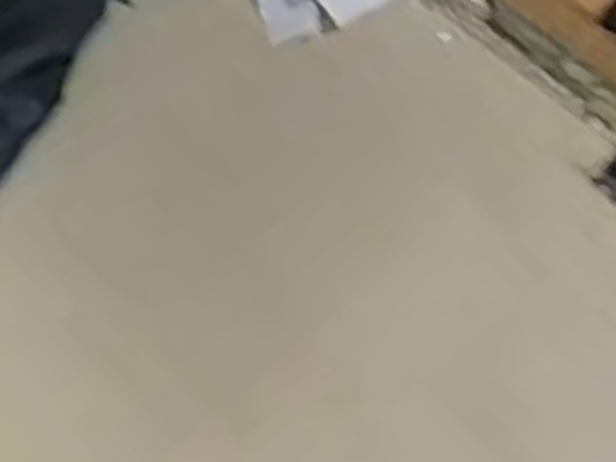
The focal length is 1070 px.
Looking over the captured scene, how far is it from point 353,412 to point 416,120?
17.1cm

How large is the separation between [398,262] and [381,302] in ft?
0.074

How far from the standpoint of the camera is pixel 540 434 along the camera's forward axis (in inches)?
19.68

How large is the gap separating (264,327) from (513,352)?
12.1 centimetres

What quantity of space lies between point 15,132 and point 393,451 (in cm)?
24.6

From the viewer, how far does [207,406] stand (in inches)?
20.19

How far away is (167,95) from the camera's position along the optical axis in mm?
587

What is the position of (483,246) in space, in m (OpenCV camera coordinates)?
(0.090, 0.008, 0.550)

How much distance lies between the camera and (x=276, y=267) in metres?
0.540

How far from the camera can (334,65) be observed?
2.017 ft

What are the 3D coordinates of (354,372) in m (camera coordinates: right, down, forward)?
(0.023, 0.067, 0.520)

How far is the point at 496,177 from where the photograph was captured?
57.2 cm

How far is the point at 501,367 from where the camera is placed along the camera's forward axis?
0.513 meters

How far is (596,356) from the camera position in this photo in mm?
518

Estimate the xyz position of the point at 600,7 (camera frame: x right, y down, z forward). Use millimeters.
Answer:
(181, -138, 646)

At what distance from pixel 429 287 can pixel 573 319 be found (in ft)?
0.238

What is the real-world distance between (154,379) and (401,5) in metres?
0.274

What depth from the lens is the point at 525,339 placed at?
0.522 metres
